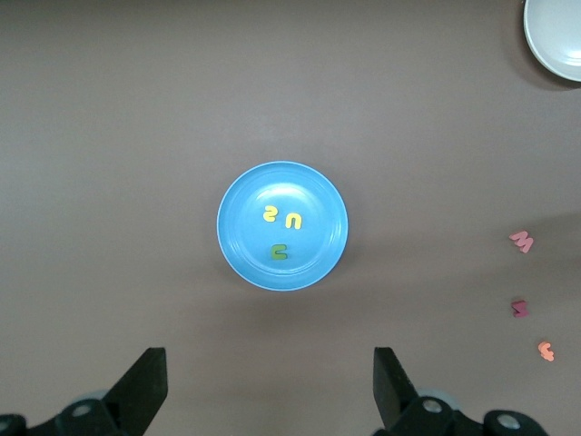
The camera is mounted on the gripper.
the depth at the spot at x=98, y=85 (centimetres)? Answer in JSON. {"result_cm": 53.5}
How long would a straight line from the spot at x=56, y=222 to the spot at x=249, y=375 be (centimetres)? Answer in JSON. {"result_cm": 39.9}
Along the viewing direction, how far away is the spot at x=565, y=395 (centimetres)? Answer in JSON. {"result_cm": 58.1}
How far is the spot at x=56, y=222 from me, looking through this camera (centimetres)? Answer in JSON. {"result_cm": 55.9}
